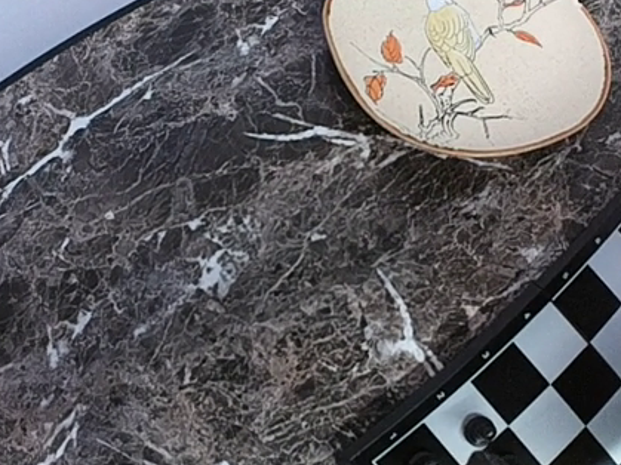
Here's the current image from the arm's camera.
Relative to the camera, the round beige plate located at <469, 48> sits at a depth of 12.7 inches.
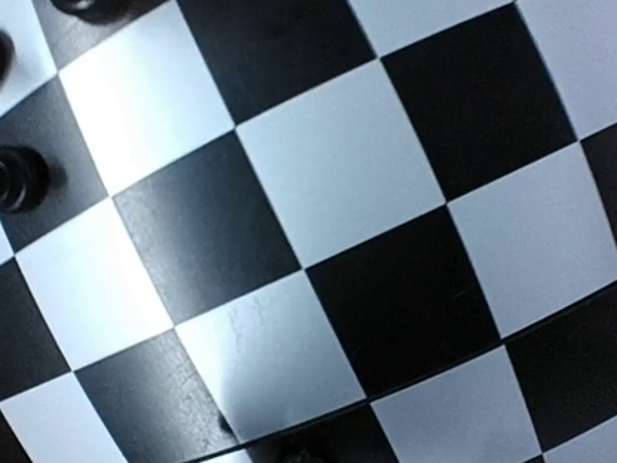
Relative to the camera, the point at <467, 118> sits at a depth of 3.8 inches.
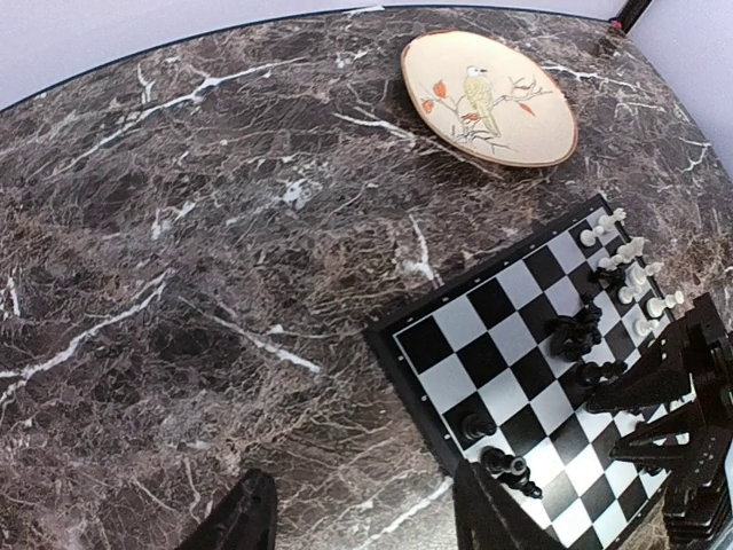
Relative to the camera, the point at <572, 212> sits at a depth of 13.0 inches.
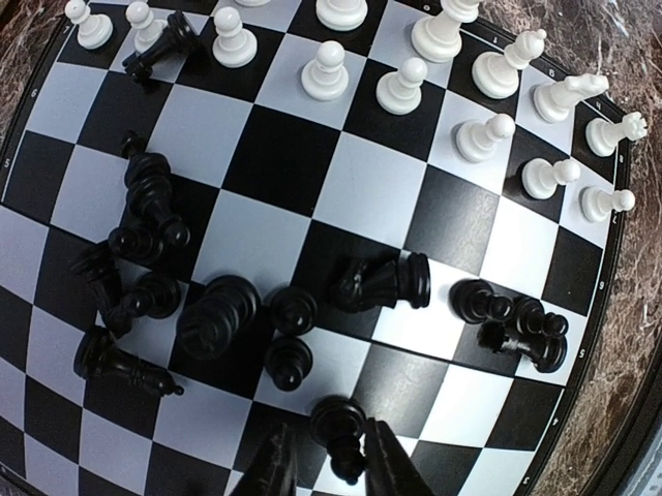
Relative to the camera, the point at <475, 53> sits at a depth of 4.7 inches.
